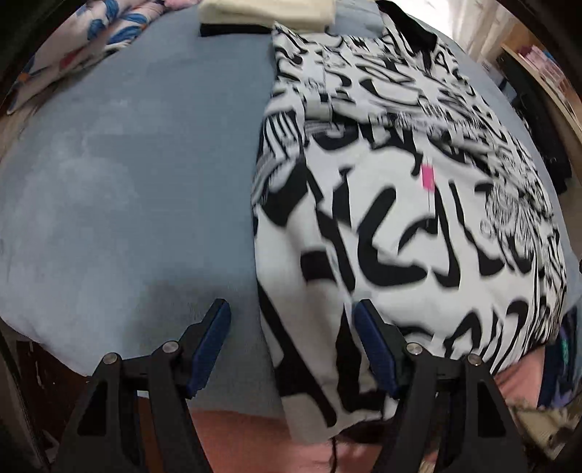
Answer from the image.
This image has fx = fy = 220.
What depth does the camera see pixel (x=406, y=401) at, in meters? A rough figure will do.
0.05 meters from the camera.
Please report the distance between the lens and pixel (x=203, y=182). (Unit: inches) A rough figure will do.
7 inches.
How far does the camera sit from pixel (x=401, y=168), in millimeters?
About 183 millimeters.
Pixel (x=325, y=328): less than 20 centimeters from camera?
Yes
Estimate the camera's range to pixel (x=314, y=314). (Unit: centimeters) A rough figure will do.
Roughly 13 centimeters from the viewpoint.
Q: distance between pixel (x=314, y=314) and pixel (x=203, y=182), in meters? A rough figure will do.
Estimated: 0.13 meters.
